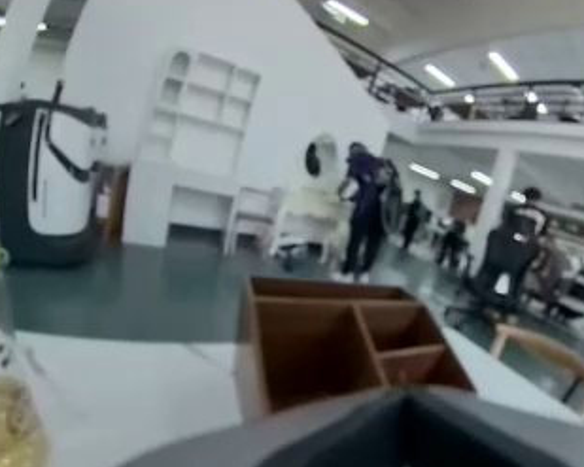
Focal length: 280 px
Please estimate how far the surface at 382,51 lies from the surface at 312,27.
a) 12.22 meters b) 26.40 meters c) 5.66 meters
Answer:
c
Estimate depth: the surface at 577,154.
a) 4.40 meters b) 2.39 meters
Answer:
b
The surface at 176,36 and the surface at 505,121: distance?
a) 4.46 meters b) 9.17 meters
Answer:
a
How far does the surface at 176,36 lie from the point of view of this shot?
a) 0.66 meters b) 2.71 meters c) 1.34 meters
Answer:
b
The surface at 505,121 or the surface at 382,51, farther from camera?
a) the surface at 382,51 b) the surface at 505,121
Answer:
a
Estimate the distance that separates the surface at 358,121 and the surface at 382,362.
a) 7.06 meters b) 3.85 meters
Answer:
b
What's the range from the camera to the surface at 312,27?
a) 3.09 meters b) 6.08 meters c) 2.20 meters d) 4.33 meters
Answer:
a
